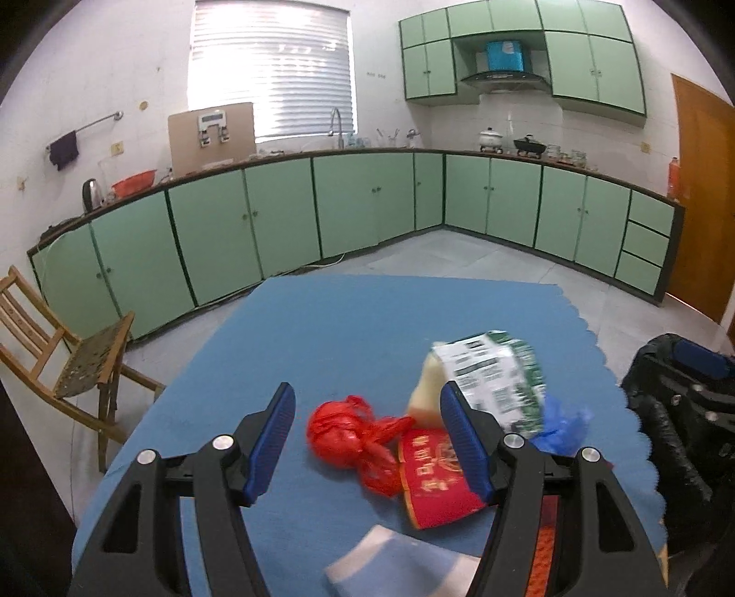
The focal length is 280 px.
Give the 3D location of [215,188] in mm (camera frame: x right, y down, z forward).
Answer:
(-766, -625, 1174)

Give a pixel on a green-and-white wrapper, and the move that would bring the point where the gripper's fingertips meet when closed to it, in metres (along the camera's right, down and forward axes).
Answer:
(496, 380), offset (0.086, 0.011, 0.039)

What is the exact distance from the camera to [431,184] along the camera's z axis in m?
2.164

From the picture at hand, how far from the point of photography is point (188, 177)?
1.056m

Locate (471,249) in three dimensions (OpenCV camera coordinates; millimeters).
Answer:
(789, -480, 2006)

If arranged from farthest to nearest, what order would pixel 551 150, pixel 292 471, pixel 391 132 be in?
pixel 391 132 > pixel 551 150 > pixel 292 471

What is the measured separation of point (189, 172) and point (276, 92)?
947mm

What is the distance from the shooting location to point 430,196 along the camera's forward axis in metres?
2.219

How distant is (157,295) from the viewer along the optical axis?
45.34 inches

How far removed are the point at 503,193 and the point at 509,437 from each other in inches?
90.30

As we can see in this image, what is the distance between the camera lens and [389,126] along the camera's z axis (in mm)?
2212

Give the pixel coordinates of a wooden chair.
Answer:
(60,354)

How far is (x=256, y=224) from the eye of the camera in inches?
55.41

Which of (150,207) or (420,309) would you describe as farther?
(150,207)

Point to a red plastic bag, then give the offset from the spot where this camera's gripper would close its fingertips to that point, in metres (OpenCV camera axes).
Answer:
[345, 427], offset (-0.016, 0.050, 0.065)

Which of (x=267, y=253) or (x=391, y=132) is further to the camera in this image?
(x=391, y=132)

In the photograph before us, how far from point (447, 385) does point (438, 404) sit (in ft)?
0.384

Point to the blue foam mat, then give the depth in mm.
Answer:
(348, 330), 365 mm

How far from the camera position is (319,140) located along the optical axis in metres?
1.862

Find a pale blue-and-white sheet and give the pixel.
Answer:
(399,564)

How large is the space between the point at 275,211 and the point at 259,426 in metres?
1.569

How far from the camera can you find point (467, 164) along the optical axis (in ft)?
6.562
